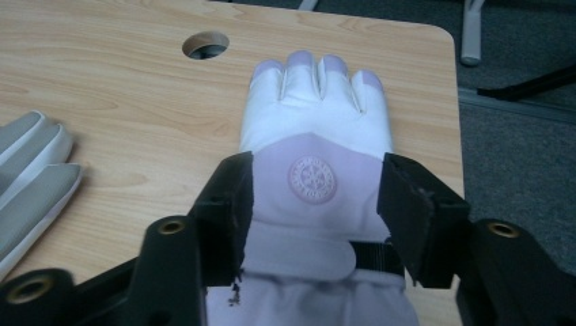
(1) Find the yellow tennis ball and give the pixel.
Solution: not in view
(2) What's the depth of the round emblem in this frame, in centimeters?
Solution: 17.6cm
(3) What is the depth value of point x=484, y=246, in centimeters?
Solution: 6.3cm
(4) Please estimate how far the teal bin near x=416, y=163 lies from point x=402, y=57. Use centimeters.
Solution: not visible
